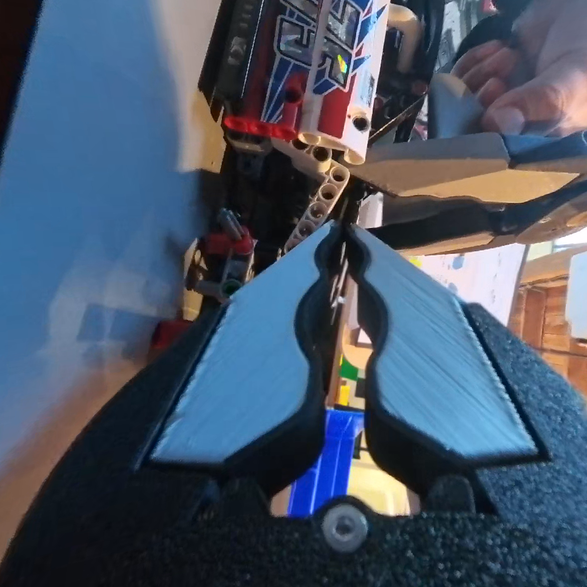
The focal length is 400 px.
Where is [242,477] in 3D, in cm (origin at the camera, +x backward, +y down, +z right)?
(-6.4, 2.7, -0.7)

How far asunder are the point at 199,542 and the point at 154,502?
0.012 meters

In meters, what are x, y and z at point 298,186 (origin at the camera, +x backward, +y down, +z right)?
(-0.160, -0.043, 0.003)

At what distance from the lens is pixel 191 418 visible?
0.074 meters

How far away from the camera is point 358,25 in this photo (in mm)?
136

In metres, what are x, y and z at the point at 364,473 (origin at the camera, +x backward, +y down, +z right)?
(-2.981, 1.302, 0.553)

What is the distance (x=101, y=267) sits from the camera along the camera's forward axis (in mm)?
98

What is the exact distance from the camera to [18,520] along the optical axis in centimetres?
9.0

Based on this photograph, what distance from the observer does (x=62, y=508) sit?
6.4cm

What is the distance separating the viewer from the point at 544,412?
0.068 m

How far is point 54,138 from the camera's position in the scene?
77mm

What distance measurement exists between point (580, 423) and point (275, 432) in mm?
52

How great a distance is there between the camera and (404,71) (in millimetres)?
174

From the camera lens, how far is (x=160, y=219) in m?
0.119

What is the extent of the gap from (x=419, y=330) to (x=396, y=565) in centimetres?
4.8
